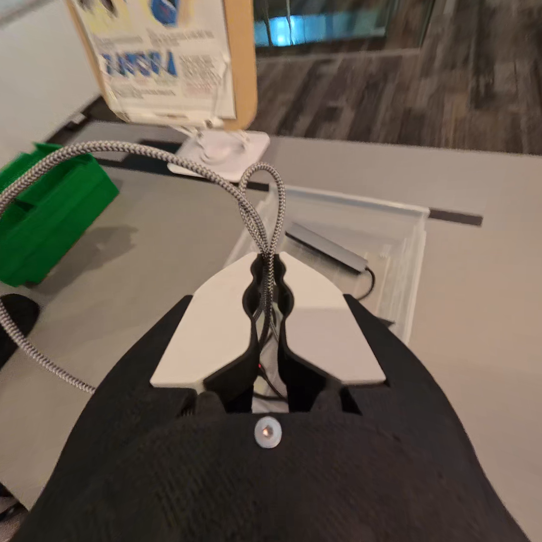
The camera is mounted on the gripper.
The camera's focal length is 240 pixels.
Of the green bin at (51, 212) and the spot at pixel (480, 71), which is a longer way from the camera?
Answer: The spot at pixel (480, 71).
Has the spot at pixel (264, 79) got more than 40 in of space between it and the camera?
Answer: Yes.
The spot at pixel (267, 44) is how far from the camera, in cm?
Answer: About 250.1 cm.
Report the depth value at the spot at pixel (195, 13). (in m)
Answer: About 0.315 m.
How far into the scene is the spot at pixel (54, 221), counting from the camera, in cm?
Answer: About 46.9 cm.
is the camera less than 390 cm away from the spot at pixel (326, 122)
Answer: Yes.
